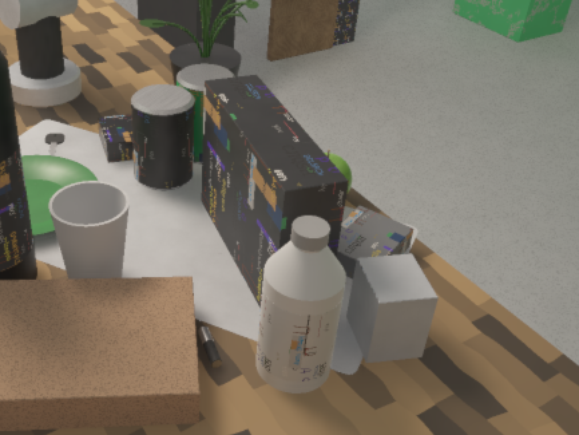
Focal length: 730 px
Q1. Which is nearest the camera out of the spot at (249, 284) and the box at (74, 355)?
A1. Pretty sure it's the box at (74, 355).

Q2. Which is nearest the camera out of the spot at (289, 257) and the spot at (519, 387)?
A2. Pretty sure it's the spot at (289, 257).

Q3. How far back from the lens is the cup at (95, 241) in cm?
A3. Around 66.8 centimetres.

